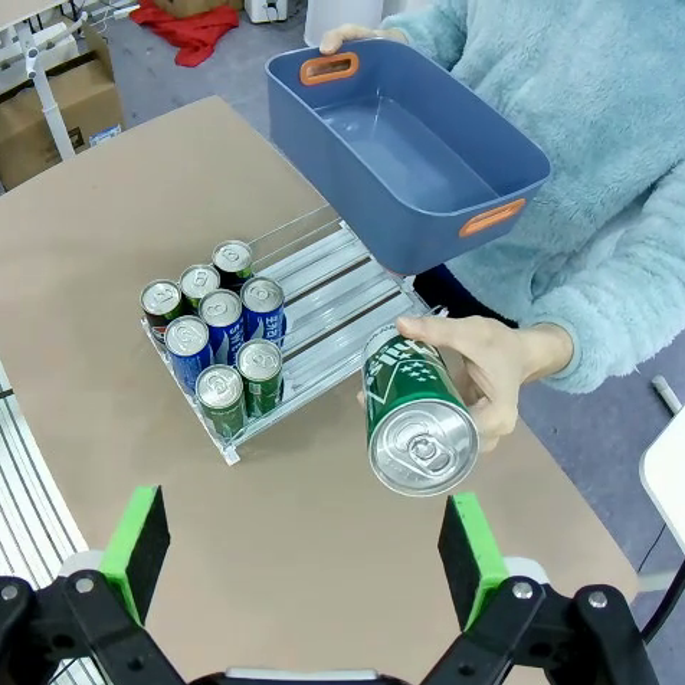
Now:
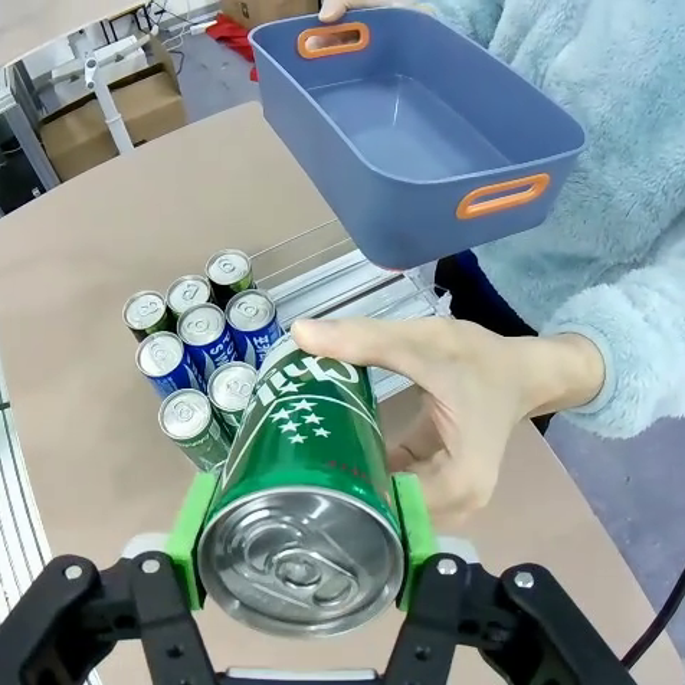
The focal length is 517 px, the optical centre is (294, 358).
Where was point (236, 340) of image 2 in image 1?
[248, 320]
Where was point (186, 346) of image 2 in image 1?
[210, 327]
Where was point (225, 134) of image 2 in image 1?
[191, 128]
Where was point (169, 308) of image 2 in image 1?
[183, 294]
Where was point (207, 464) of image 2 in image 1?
[229, 430]
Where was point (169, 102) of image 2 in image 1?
[103, 90]
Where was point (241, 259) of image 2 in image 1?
[242, 249]
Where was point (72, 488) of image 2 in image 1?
[92, 467]
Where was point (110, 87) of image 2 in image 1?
[47, 75]
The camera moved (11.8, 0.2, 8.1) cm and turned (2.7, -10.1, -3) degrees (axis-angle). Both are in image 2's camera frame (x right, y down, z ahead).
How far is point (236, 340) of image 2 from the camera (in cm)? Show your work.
In image 1: (248, 320)
Lens distortion: small
Corrected for the turn = (248, 320) rotated by (-2.7, 10.1, 3) degrees = (341, 345)
Parallax in x = 341 − 236 = 105 px
Pixels from centre = 341 − 294 = 47 px
Depth = (focal length × move right − pixels from centre × move ahead) ÷ parallax = (517 × 11.8 − 47 × 8.1) ÷ 105 = (6100.6 − 380.7) ÷ 105 = 5719.9 ÷ 105 = 54.5 cm
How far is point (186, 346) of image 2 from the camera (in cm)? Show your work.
In image 1: (210, 327)
Lens distortion: small
Corrected for the turn = (210, 327) rotated by (-2.7, 10.1, 3) degrees = (303, 350)
Parallax in x = 303 − 186 = 117 px
Pixels from centre = 303 − 294 = 9 px
Depth = (focal length × move right − pixels from centre × move ahead) ÷ parallax = (517 × 11.8 − 9 × 8.1) ÷ 117 = (6100.6 − 72.9) ÷ 117 = 6027.7 ÷ 117 = 51.5 cm
